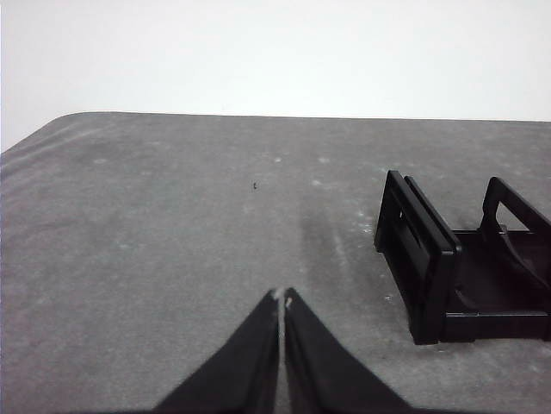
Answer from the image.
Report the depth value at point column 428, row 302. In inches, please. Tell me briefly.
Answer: The range from the camera to point column 428, row 302 is 10.1 inches.
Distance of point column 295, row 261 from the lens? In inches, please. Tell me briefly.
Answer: The z-distance from the camera to point column 295, row 261 is 13.7 inches.
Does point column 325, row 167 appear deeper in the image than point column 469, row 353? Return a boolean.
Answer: true
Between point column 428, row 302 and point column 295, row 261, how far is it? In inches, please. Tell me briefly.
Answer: Taking depth into account, point column 295, row 261 and point column 428, row 302 are 4.9 inches apart.
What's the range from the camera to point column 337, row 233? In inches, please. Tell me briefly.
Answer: Looking through the camera, point column 337, row 233 is about 15.4 inches away.
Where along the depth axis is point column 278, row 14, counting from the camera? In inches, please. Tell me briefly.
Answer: The z-distance from the camera to point column 278, row 14 is 25.1 inches.
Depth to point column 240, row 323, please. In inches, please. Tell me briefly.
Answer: Along the camera's viewing axis, point column 240, row 323 is 11.2 inches out.
